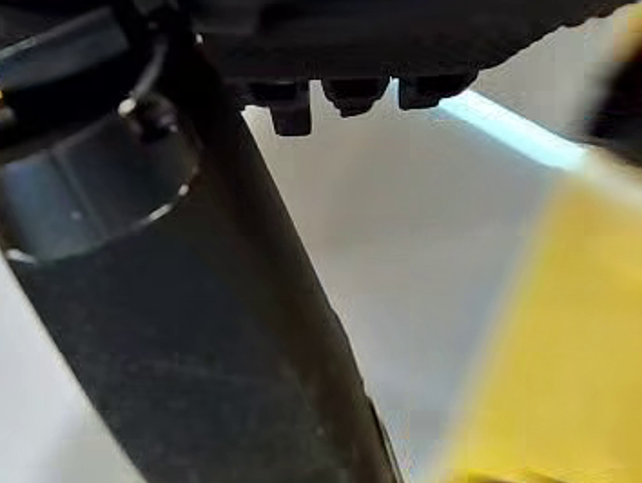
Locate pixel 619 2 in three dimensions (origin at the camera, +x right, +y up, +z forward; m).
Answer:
(0.033, 0.026, 0.061)

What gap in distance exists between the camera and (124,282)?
59 mm

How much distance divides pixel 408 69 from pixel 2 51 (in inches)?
2.02

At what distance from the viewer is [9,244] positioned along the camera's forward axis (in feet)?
0.186

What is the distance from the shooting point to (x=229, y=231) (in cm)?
6.1

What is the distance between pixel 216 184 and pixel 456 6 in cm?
3.3

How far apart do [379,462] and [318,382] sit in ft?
0.070

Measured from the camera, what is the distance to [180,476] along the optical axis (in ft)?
0.236

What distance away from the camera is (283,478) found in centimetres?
7.4

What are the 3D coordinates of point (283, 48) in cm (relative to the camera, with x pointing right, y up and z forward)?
(-0.5, 2.5, 6.8)

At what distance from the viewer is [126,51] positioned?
5.3 cm

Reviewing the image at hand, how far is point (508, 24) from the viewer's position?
0.213ft

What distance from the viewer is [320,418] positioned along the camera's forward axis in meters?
0.074

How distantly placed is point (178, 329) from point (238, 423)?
0.016 metres

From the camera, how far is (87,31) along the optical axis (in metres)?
0.052

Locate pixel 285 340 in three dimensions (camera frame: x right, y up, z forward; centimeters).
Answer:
(-0.5, -1.2, 6.9)
